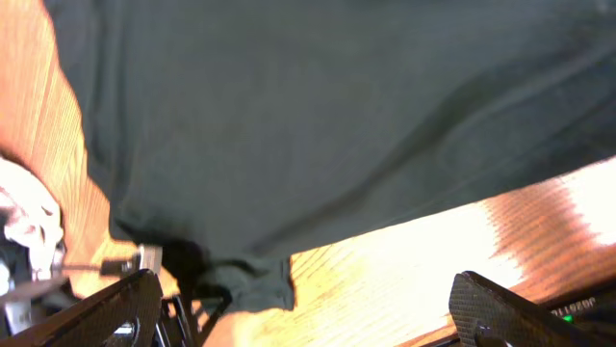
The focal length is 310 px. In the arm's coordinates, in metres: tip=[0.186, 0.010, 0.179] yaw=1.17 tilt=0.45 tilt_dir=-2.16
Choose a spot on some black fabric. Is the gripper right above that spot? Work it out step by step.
Black fabric: at (300, 121)
Where the gripper would land: (406, 144)
Error right in the picture ≈ -0.098 m
Error up in the picture ≈ 0.011 m
Picture right, in the arm's axes = (cos(yaw), sin(yaw)) = (cos(1.17), sin(1.17)) = (0.390, 0.921)
Picture up, in the arm's axes = (-sin(yaw), cos(yaw)) = (-0.921, 0.390)
Move = error right · picture right + error up · picture up = -0.098 · (0.390, 0.921) + 0.011 · (-0.921, 0.390) = (-0.048, -0.086) m
New position = tip + move = (0.186, 0.010) + (-0.048, -0.086) = (0.138, -0.076) m
Length of the move = √((-0.048)² + (-0.086)²) = 0.098 m
Lined up (within 0.02 m)? 0.098 ≥ 0.02, so no
